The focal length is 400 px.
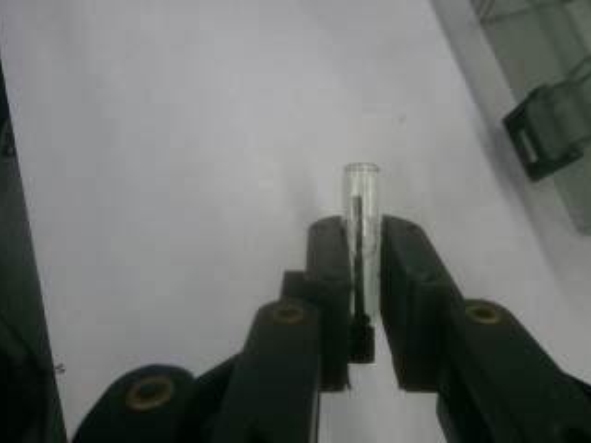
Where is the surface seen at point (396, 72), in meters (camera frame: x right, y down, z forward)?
(0.041, -0.060, 0.158)

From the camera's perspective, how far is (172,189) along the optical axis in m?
0.15

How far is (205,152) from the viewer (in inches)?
6.09

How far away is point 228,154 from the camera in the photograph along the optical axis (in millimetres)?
154

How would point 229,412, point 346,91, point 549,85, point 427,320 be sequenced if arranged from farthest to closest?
1. point 346,91
2. point 549,85
3. point 427,320
4. point 229,412

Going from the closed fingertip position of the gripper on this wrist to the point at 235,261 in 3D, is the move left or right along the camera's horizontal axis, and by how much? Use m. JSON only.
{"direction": "left", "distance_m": 0.038}

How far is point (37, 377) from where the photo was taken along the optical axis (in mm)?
202

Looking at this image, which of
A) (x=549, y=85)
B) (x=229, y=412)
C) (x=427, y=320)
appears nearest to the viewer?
(x=229, y=412)

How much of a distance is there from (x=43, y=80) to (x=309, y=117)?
0.10 metres

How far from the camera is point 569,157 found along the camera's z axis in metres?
0.12

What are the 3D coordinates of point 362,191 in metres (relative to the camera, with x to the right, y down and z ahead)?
(0.015, -0.007, 0.089)

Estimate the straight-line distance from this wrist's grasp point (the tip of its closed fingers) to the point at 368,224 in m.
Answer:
0.02

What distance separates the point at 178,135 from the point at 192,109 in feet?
0.04

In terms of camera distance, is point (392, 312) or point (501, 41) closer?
point (392, 312)

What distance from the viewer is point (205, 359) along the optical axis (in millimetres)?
139

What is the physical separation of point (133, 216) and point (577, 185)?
0.16 metres

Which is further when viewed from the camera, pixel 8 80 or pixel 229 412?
pixel 8 80

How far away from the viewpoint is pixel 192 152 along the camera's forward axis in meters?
0.15

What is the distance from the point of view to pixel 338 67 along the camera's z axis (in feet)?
0.52

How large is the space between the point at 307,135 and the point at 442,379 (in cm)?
10.6

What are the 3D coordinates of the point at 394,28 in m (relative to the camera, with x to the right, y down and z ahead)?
(0.041, -0.080, 0.163)

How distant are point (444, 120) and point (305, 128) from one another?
5.4 cm

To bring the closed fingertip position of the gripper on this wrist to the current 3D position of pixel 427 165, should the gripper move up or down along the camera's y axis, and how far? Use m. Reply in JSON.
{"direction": "up", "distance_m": 0.030}

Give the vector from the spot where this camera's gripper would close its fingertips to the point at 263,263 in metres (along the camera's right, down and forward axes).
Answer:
(-0.028, 0.006, 0.034)

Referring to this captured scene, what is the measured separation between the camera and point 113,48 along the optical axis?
165 millimetres

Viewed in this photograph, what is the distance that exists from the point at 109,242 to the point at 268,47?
0.10 metres
